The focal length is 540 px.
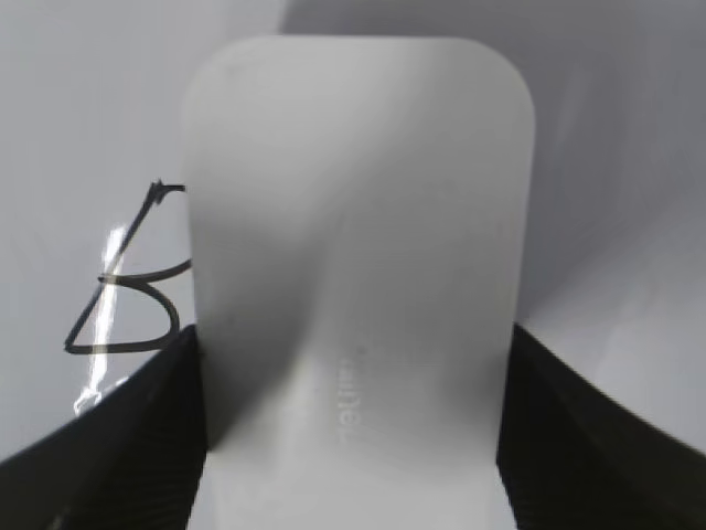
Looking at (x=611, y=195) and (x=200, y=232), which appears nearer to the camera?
(x=200, y=232)

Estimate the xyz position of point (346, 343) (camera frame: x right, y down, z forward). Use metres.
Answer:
(-0.002, 0.019, 0.103)

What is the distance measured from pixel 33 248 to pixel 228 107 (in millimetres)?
103

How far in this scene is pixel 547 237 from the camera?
0.14m

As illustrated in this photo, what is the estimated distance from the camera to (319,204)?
0.10 meters

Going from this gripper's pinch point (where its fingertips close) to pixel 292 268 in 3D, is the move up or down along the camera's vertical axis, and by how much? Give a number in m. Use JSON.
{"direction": "up", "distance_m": 0.021}

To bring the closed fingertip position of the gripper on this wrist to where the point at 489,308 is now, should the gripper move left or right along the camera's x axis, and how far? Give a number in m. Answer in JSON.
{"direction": "right", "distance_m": 0.027}

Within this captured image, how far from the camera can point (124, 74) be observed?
0.14 meters

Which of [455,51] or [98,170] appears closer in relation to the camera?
[455,51]

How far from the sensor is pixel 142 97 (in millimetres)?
143

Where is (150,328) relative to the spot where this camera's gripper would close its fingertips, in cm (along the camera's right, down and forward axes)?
(-6.0, -0.1, 4.1)

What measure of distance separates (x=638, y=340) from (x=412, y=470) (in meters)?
0.07

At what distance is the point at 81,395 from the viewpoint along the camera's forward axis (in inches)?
6.98

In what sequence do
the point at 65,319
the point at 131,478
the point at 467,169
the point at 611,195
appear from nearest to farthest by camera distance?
the point at 131,478 < the point at 467,169 < the point at 611,195 < the point at 65,319

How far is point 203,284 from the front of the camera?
0.10 meters

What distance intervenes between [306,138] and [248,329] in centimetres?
3.8

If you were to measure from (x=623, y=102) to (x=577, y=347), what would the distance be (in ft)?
0.21

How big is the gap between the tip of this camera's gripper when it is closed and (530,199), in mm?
61

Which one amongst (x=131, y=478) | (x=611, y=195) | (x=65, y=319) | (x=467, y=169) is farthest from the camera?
(x=65, y=319)

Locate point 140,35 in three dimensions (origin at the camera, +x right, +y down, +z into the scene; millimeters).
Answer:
(-55, -53, 139)

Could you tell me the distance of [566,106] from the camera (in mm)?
130

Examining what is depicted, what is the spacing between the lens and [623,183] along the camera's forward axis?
0.432 feet

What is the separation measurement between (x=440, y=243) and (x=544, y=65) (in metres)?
0.06

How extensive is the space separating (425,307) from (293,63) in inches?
1.96

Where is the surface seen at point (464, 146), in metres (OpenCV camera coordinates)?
(0.019, -0.017, 0.096)

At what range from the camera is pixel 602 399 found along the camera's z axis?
0.09 m

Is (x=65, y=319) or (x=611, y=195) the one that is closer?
(x=611, y=195)
